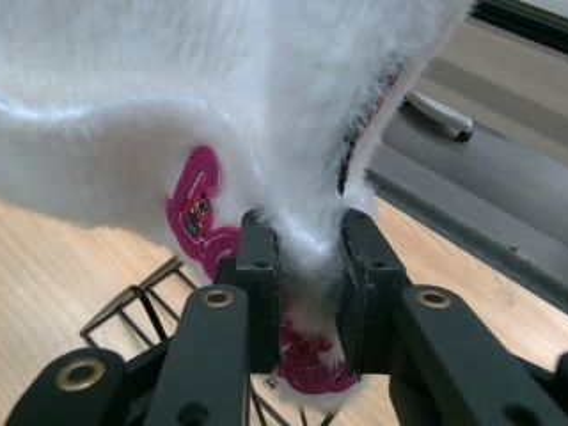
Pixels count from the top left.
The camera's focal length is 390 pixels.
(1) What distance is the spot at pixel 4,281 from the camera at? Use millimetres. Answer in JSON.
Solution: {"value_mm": 323}
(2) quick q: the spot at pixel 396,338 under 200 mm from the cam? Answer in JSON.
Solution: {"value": true}
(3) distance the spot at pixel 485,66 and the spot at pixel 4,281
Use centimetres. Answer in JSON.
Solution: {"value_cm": 130.1}
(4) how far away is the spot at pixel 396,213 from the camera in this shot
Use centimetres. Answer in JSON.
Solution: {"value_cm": 48.2}
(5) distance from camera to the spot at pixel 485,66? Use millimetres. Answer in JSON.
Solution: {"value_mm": 1174}
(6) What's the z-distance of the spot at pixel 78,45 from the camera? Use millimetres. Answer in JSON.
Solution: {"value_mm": 113}
